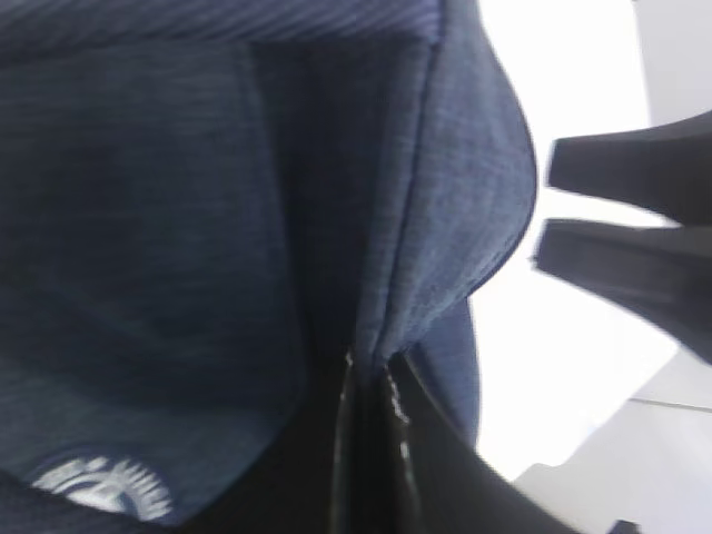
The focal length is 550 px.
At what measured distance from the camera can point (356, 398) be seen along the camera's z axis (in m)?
0.099

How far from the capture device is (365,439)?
99 mm

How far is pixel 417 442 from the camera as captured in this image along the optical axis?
0.081m

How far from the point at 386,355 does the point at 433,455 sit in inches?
1.26

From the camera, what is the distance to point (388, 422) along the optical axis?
0.089 metres

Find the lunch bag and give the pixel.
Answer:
(223, 223)

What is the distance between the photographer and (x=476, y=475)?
7.3 cm

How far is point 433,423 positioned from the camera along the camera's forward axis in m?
0.087

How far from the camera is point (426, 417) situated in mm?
89

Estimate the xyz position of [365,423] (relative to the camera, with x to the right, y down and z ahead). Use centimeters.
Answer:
(0.2, 3.2, 10.1)

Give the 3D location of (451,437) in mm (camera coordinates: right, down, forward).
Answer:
(14, 29, 83)

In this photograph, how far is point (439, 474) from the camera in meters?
0.073
